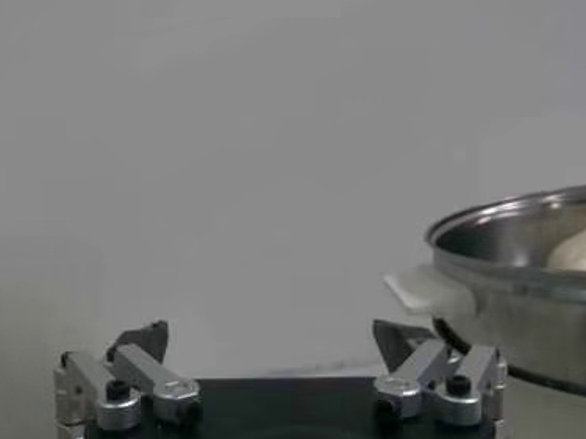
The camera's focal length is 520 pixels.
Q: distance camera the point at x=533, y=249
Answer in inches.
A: 20.3 in
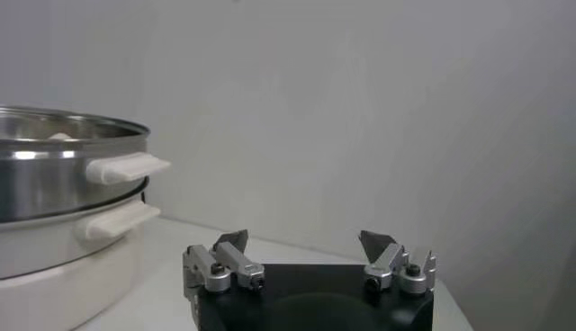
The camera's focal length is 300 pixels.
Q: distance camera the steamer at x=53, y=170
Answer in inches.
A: 10.5 in
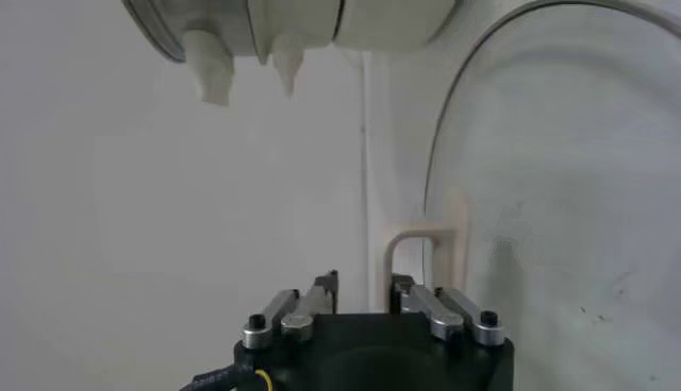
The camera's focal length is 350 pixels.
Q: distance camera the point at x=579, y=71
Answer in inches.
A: 6.2 in
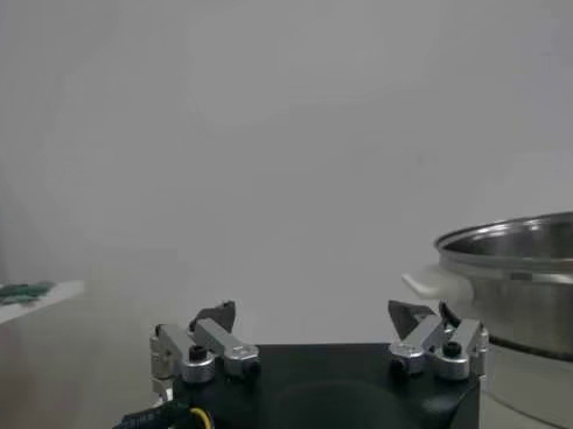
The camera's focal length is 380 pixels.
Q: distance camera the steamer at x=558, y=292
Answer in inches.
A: 10.2 in
